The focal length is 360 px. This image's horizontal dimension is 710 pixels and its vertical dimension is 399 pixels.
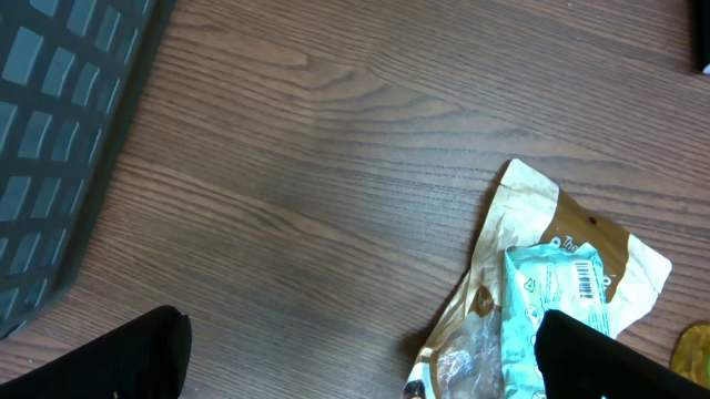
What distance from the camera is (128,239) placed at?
29.1cm

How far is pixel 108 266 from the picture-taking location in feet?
0.955

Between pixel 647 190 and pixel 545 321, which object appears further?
pixel 647 190

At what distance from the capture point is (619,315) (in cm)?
26.8

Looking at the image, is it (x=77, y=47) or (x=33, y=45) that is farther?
(x=77, y=47)

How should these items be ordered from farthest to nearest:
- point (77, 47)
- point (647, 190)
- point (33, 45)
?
point (647, 190) → point (77, 47) → point (33, 45)

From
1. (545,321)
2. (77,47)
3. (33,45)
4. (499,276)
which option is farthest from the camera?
(499,276)

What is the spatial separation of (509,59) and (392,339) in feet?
0.800

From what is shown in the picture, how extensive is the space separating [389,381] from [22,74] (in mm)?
302

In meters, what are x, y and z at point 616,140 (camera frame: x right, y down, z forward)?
(0.208, -0.049, 0.286)

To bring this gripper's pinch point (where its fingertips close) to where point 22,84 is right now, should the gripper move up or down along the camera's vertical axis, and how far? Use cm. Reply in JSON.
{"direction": "up", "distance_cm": 9.1}

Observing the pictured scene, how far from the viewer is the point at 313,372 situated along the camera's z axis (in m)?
0.288

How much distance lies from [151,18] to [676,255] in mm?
442

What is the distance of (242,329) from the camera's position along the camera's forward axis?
0.289 metres

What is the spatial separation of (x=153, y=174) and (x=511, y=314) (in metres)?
0.289

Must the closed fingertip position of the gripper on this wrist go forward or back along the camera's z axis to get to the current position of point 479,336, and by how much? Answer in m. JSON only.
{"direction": "forward", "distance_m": 0.158}

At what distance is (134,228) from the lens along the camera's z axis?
291mm

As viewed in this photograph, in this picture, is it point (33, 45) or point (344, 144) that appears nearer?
point (33, 45)

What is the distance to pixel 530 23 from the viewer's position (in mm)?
288

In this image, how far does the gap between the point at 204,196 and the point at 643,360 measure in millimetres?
286

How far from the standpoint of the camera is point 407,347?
0.941ft

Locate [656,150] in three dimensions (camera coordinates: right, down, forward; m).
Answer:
(0.240, -0.041, 0.285)

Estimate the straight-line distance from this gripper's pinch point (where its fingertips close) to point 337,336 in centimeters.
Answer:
20.7

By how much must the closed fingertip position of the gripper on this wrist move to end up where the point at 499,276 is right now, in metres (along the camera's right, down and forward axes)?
(0.103, 0.020, 0.161)

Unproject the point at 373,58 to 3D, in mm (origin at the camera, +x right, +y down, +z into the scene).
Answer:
(14, -115, 289)

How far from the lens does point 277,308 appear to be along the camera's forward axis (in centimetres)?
28.9

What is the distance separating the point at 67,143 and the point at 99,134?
0.029 m
